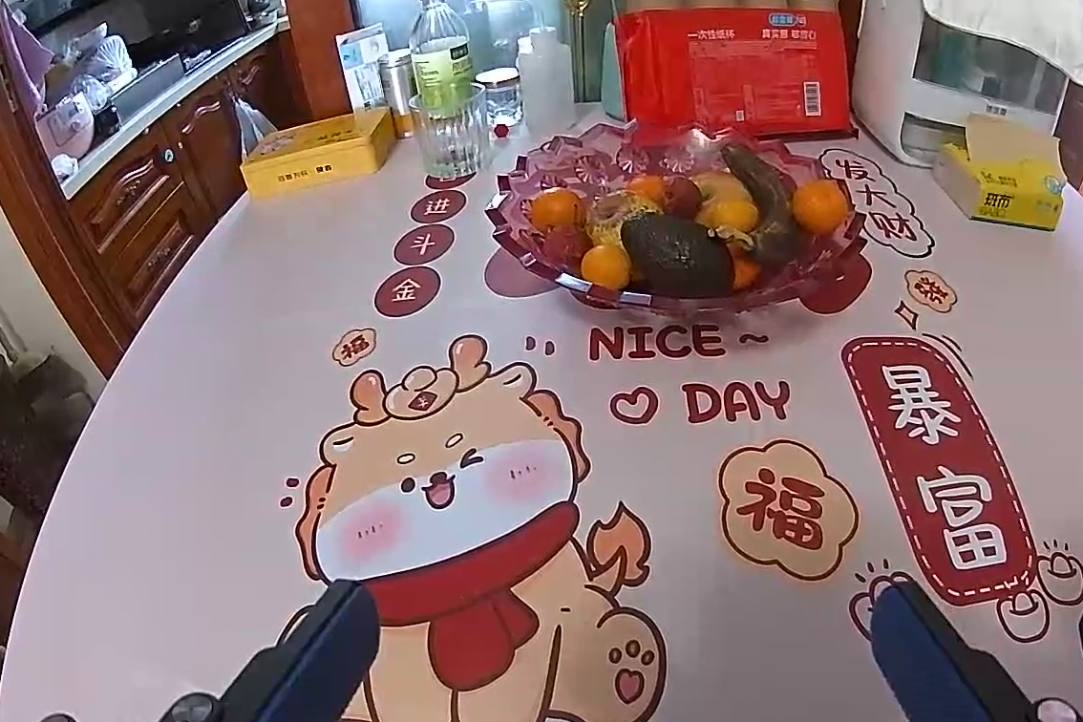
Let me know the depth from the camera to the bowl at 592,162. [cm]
Approximately 48.2 cm.
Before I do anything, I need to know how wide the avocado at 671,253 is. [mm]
Best guess: 66 mm.
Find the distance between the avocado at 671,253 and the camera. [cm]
Somewhere near 36.3 cm.
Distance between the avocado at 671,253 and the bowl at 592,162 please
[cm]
Straight line: 17.8 cm.
